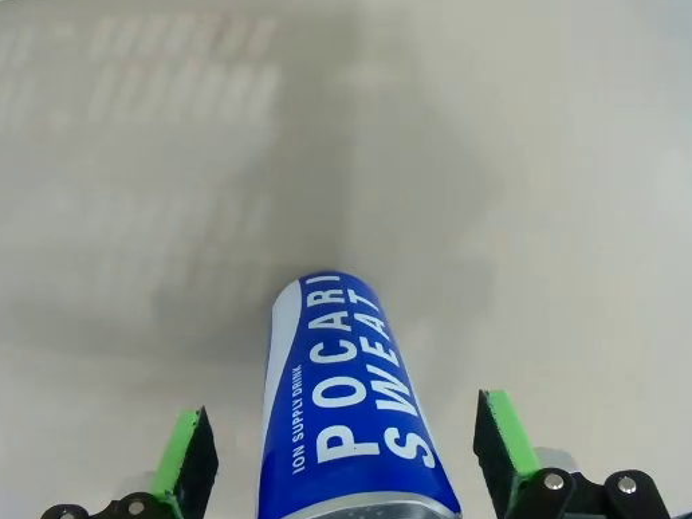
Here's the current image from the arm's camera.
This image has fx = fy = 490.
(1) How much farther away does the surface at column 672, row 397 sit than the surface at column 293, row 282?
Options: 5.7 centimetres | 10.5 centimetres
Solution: 5.7 centimetres
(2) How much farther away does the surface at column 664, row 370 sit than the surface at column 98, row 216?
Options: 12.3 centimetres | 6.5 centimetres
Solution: 6.5 centimetres
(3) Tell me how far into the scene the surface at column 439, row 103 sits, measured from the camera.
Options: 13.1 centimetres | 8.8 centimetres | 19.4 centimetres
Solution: 19.4 centimetres
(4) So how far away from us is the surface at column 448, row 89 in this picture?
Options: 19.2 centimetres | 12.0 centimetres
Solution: 19.2 centimetres
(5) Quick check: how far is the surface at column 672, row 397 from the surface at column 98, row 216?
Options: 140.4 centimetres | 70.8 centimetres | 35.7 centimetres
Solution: 35.7 centimetres
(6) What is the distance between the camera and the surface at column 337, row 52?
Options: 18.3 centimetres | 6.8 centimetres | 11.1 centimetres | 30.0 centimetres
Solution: 18.3 centimetres
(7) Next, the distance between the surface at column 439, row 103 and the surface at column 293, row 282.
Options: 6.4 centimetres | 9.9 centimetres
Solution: 9.9 centimetres
